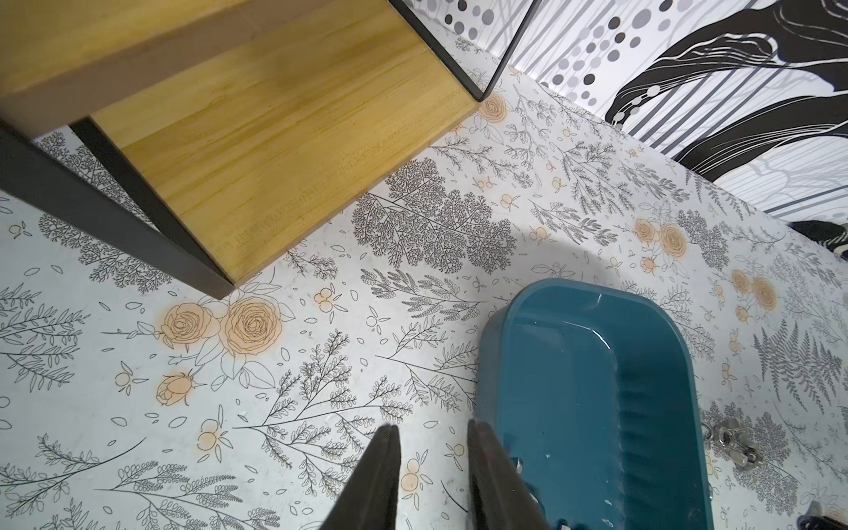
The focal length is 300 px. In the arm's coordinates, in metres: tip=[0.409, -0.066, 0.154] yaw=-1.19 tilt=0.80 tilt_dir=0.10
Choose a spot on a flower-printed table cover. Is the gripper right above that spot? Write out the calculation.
Flower-printed table cover: pixel (190, 411)
Where the gripper would land: (376, 392)
Gap right in the picture ≈ -0.120 m
Gap up in the picture ≈ -0.008 m
Picture right, in the arm's axes = (cos(yaw), sin(yaw)) = (cos(-1.19), sin(-1.19)) = (0.372, -0.928)
Picture up, in the arm's axes = (-sin(yaw), cos(yaw)) = (0.928, 0.372)
Move = gap right * picture right + gap up * picture up = -0.120 * (0.372, -0.928) + (-0.008) * (0.928, 0.372) = (-0.052, 0.108) m
New position = tip + move = (0.409, -0.066) + (-0.052, 0.108) = (0.357, 0.042) m
Length of the move = sqrt((-0.052)^2 + 0.108^2) = 0.120 m
Lined up (within 0.02 m)? 0.120 >= 0.02, so no
